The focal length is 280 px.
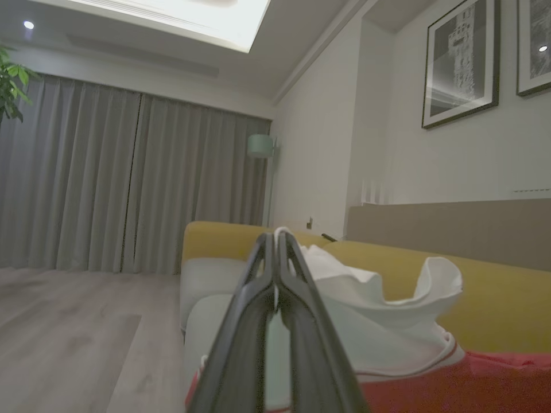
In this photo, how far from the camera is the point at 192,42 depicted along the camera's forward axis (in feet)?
8.929

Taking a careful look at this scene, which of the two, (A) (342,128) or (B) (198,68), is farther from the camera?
(B) (198,68)

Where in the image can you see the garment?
[481,381]

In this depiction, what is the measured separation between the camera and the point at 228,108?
3.476 metres

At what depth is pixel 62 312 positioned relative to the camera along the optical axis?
1.732 m

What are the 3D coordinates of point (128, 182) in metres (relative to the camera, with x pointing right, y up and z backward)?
(-1.653, 0.275, -3.139)

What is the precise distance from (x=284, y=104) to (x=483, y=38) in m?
2.220

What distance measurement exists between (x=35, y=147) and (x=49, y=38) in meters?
1.112

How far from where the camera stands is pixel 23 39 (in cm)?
277.6

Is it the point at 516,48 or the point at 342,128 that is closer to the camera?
the point at 516,48

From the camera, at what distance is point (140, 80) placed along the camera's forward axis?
3.173m

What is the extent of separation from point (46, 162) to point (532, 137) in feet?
12.737

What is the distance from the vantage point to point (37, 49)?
2864 mm

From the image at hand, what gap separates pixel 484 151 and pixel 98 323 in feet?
7.462

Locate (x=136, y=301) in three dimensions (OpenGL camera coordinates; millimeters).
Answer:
(-1078, -739, -2120)

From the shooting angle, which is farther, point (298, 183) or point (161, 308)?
point (298, 183)

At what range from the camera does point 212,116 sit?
11.431 ft

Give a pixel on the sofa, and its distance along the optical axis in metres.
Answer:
[509,292], 0.597 metres

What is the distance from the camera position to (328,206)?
1998 mm
